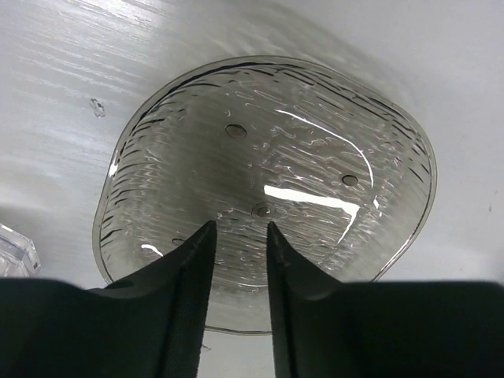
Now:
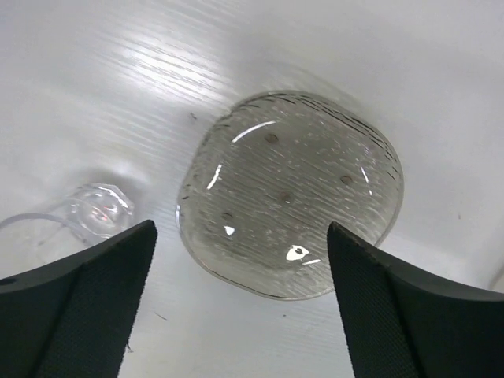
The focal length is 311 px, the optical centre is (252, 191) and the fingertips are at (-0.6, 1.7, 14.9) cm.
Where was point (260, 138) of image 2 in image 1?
[218, 132]
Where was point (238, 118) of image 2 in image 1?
[179, 105]
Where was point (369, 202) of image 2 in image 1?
[383, 207]
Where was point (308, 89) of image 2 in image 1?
[294, 46]
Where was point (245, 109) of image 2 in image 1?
[191, 89]
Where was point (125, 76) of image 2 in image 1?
out of view
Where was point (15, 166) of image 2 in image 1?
out of view
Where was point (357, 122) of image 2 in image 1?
[371, 101]
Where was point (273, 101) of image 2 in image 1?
[238, 74]
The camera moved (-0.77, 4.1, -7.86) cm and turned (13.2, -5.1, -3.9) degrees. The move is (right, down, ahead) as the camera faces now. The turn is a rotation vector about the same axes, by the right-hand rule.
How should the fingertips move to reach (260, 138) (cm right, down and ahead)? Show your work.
Same point in image 1: (218, 132)
Lens distortion: small
With the camera's turn undone = (218, 132) rotated by (-13.2, 5.1, 3.9) degrees = (248, 203)
Shift in y = 203 - 138 = 65 px
Pixels from centre = 203 - 191 = 12 px
Depth = (focal length * move down - pixels from centre * move ahead) / shift = (311 * 4.1 - 12 * (-7.86)) / 65 = (1275.1 - (-94.32)) / 65 = 1369.42 / 65 = 21.1 cm
Right of the camera = (x - centre x) * depth / focal length = (260 - 252) * 21.1 / 311 = 0.5 cm
Down from the camera = (y - centre y) * depth / focal length = (138 - 191) * 21.1 / 311 = -3.6 cm
Offset = (right, down, depth) - fingertips = (0.5, -3.6, 21.1) - (-0.6, 1.7, 14.9) = (1.1, -5.3, 6.2) cm
Would the fingertips close on that exact spot? no
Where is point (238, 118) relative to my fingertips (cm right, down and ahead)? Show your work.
Same point in image 1: (179, 105)
Lens distortion: small
With the camera's turn undone = (179, 105) rotated by (-13.2, 5.1, 3.9) degrees = (213, 176)
Shift in y = 176 - 118 = 58 px
Pixels from centre = 176 - 191 = -15 px
Depth = (focal length * move down - pixels from centre * move ahead) / shift = (311 * 4.1 - (-15) * (-7.86)) / 58 = (1275.1 - 117.9) / 58 = 1157.2 / 58 = 20.0 cm
Right of the camera = (x - centre x) * depth / focal length = (238 - 252) * 20.0 / 311 = -0.9 cm
Down from the camera = (y - centre y) * depth / focal length = (118 - 191) * 20.0 / 311 = -4.7 cm
Offset = (right, down, depth) - fingertips = (-0.9, -4.7, 20.0) - (-0.6, 1.7, 14.9) = (-0.3, -6.4, 5.1) cm
Would the fingertips close on that exact spot? no
